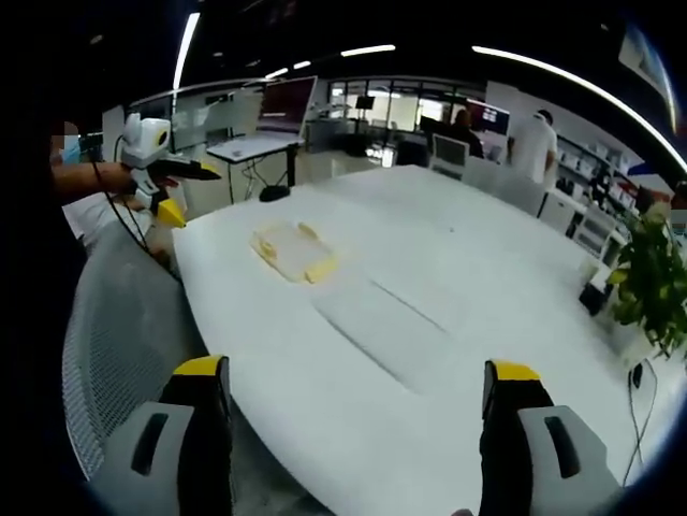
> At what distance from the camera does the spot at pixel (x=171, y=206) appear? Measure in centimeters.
approximately 23 centimeters
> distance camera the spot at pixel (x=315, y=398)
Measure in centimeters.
approximately 22 centimeters
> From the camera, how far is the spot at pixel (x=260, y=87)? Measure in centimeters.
approximately 426 centimeters
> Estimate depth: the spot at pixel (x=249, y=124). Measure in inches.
approximately 183 inches
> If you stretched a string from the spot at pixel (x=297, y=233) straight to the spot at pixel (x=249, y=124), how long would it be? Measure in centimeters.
approximately 599 centimeters
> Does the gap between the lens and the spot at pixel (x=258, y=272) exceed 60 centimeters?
nope
